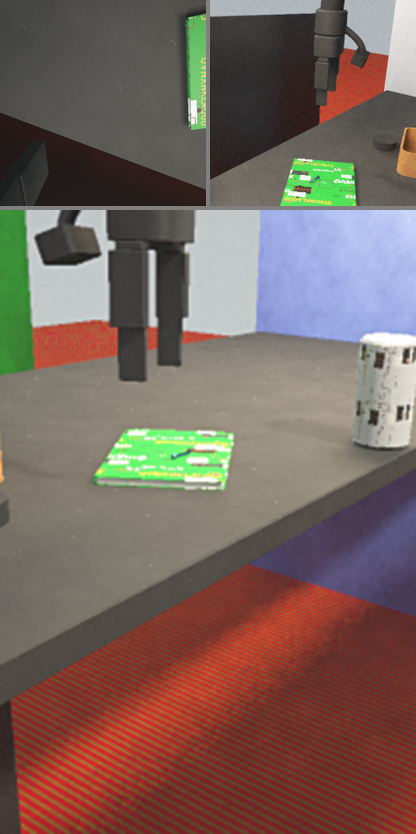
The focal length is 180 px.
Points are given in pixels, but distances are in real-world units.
[INFO] Euclidean the point at 134,96–the point at 55,47: 10.7 centimeters
[INFO] Distance (the point at 1,104, the point at 91,77): 12.2 centimeters
[INFO] more distant of the point at 154,176 / the point at 91,77: the point at 154,176
[INFO] the point at 1,104 distance from lens: 23.0 centimeters
[INFO] the point at 199,159 observed depth: 23.8 centimeters
[INFO] the point at 169,197 distance from lens: 71.1 centimeters
[INFO] the point at 134,96 camera range: 21.4 centimeters
